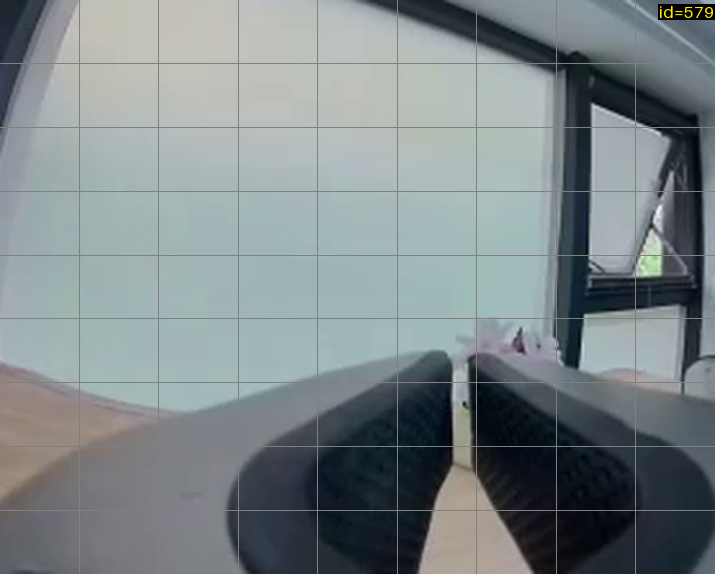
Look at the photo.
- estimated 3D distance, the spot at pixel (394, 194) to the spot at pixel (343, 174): 0.150 metres
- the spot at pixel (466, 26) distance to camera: 0.951 metres
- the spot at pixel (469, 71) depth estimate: 1.024 metres
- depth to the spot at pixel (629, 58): 0.976 metres
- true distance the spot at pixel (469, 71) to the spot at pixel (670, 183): 1.300 metres
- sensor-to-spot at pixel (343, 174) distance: 0.973 metres
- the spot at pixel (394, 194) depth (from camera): 1.018 metres
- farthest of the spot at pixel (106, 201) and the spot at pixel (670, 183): The spot at pixel (670, 183)
